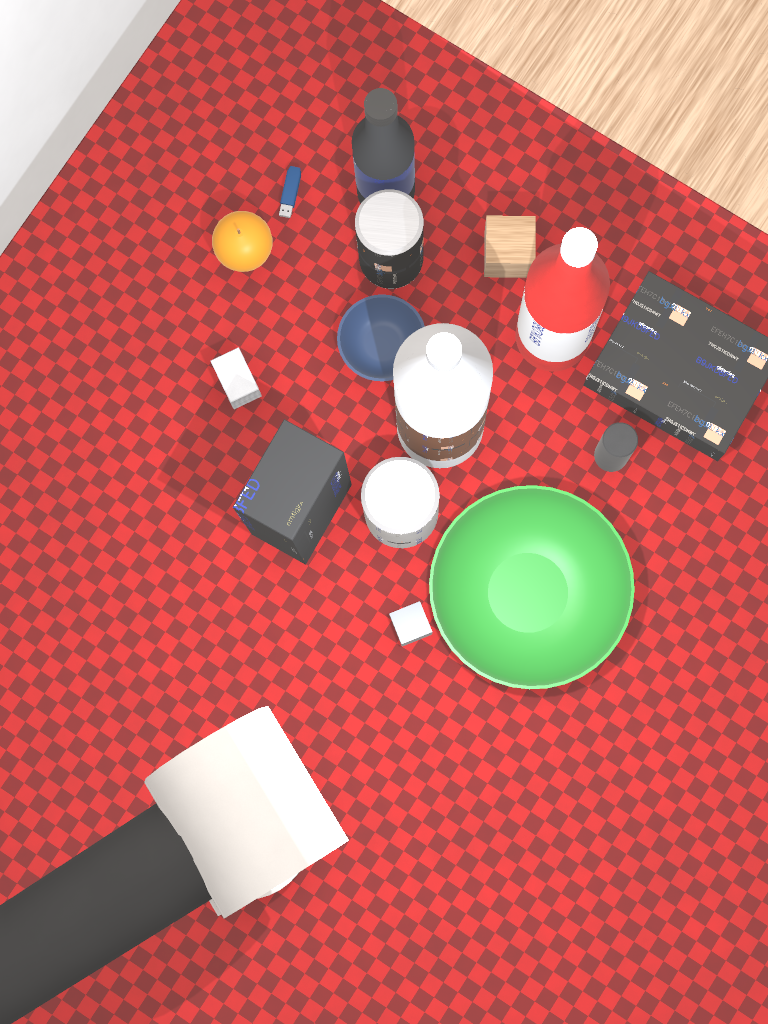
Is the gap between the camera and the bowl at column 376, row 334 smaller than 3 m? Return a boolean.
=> true
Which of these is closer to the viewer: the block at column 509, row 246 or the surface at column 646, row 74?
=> the block at column 509, row 246
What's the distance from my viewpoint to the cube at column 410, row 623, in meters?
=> 1.66 m
